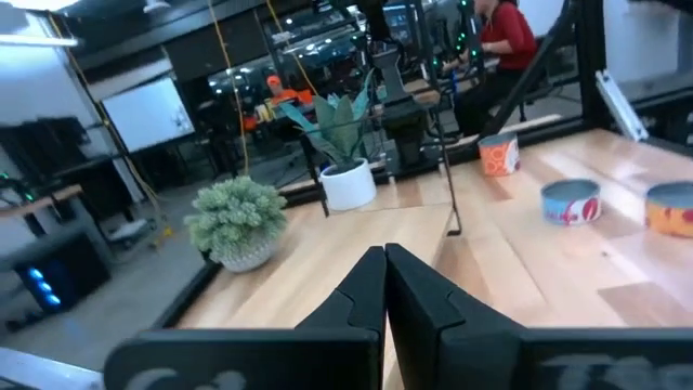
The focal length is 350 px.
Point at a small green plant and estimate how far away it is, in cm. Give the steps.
Pixel: (239, 221)
Opposite edges: (191, 233), (284, 199)
Apparent size = √((284 − 191)² + (233 − 199)²) = 99 px
Actual size ≈ 14.6 cm
Distance from the camera = focal length × actual size ÷ apparent size = 350 × 14.6 ÷ 99 = 51.6 cm
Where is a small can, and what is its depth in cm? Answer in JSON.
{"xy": [571, 200], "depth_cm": 40.5}
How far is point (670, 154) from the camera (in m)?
0.50
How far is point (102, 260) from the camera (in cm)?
346.4
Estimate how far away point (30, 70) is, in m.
3.86
